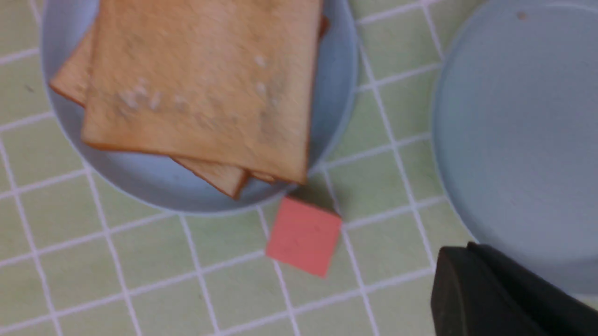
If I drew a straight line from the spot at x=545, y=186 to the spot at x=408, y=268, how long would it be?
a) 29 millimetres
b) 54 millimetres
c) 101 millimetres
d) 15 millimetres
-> c) 101 millimetres
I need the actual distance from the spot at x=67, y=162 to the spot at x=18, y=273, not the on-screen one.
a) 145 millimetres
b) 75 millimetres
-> b) 75 millimetres
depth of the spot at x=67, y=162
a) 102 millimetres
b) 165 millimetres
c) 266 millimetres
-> c) 266 millimetres
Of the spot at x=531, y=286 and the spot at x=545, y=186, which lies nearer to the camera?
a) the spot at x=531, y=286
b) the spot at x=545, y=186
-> a) the spot at x=531, y=286
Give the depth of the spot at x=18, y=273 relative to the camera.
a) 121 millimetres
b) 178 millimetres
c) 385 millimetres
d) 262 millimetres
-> d) 262 millimetres
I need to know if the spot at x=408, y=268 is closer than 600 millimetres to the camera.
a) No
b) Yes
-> b) Yes
